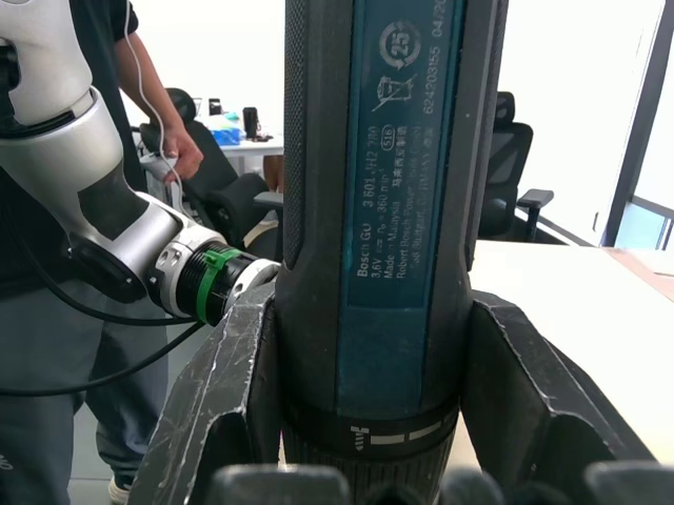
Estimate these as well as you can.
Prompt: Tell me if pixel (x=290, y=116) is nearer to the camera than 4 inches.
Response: Yes.

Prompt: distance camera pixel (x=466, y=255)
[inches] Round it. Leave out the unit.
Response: 3

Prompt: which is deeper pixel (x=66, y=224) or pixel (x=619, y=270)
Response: pixel (x=619, y=270)

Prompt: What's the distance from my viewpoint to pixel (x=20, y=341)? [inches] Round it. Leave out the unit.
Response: 19

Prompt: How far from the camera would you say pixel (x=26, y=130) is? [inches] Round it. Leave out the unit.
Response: 8

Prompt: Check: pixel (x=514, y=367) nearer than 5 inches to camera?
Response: Yes.

